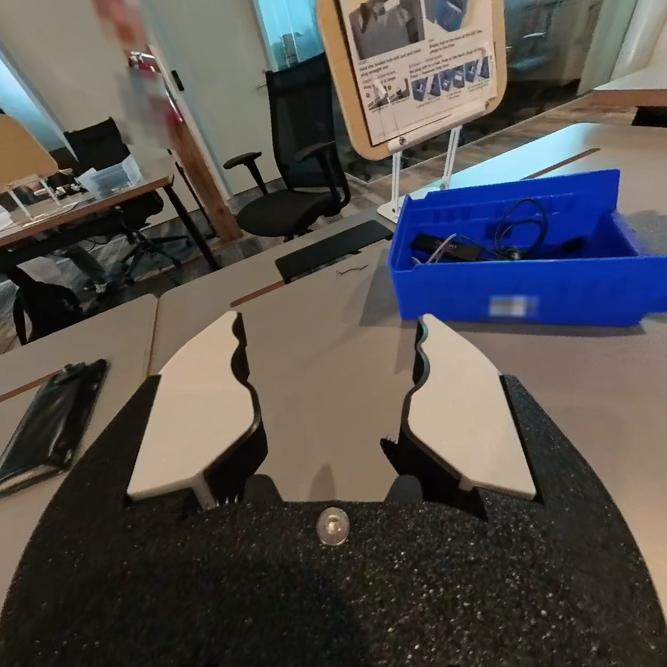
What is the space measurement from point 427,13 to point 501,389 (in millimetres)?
631

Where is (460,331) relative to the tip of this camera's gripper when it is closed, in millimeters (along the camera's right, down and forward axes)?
(172, 8, 234)

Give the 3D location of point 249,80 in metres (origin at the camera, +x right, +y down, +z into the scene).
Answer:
(-0.885, -2.667, 2.953)

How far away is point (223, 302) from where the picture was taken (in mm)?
561

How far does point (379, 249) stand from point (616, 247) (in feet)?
1.136

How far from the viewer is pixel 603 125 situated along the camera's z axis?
0.735 metres

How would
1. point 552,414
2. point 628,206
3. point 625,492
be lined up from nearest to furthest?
point 625,492, point 552,414, point 628,206

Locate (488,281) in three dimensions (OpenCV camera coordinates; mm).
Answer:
(178, -60, 322)

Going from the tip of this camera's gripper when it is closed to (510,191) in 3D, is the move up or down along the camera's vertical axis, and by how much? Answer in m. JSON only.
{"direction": "up", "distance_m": 0.205}

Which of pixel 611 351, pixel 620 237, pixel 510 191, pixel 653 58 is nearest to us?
pixel 611 351

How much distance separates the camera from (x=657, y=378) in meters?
0.280

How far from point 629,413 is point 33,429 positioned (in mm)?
718

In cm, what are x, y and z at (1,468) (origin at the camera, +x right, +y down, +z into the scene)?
(-42.5, 17.3, 35.9)

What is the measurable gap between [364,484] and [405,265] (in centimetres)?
30.7

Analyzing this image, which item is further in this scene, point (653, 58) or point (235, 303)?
point (653, 58)

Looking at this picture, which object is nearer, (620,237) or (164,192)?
(620,237)

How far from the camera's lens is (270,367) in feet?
1.341

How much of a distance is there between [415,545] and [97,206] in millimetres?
1829

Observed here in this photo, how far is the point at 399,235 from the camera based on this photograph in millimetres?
405

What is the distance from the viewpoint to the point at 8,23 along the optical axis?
7.327 ft

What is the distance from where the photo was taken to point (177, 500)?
0.182ft

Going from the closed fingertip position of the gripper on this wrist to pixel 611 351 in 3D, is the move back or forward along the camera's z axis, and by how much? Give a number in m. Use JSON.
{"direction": "forward", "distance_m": 0.167}

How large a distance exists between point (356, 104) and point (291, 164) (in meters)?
1.386

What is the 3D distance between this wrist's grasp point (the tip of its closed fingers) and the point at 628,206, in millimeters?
642

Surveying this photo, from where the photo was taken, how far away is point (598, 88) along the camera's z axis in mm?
732

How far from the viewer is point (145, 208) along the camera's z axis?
1471mm

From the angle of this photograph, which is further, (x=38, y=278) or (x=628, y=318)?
(x=38, y=278)
